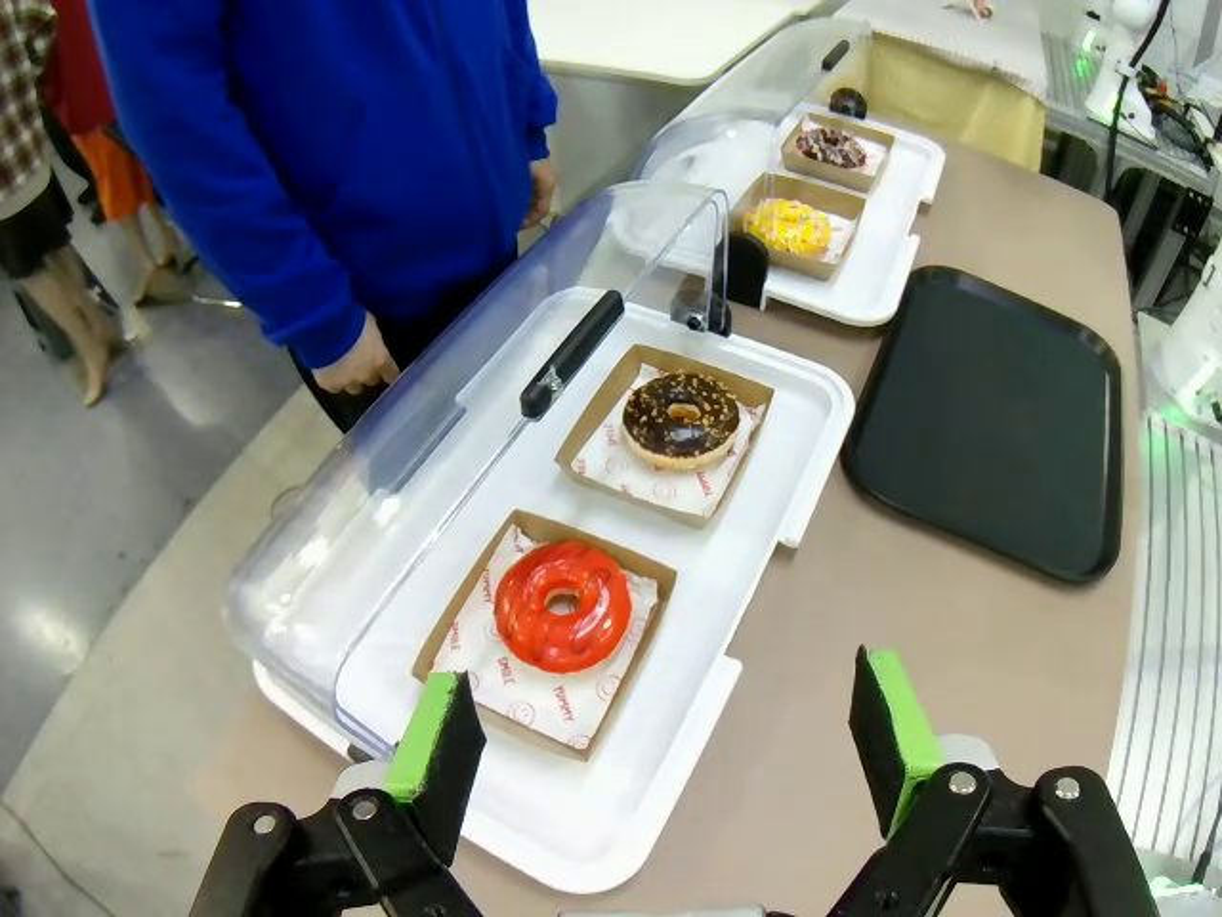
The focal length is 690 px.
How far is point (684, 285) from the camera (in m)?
0.57
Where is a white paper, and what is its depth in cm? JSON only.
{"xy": [566, 707], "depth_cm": 43.8}
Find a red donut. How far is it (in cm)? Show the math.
Pixel: (562, 644)
Endpoints: (497, 621), (628, 594)
Size in pixels = sqrt((628 - 497)**2 + (621 - 594)**2) = 134 px
True size ~ 8.8 cm
Distance from the camera = focal length * true size / size in pixels = 690 * 8.8 / 134 = 45.3 cm
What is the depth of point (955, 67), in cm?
115.8
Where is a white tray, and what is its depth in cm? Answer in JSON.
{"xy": [863, 295], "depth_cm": 66.6}
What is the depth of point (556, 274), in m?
0.42
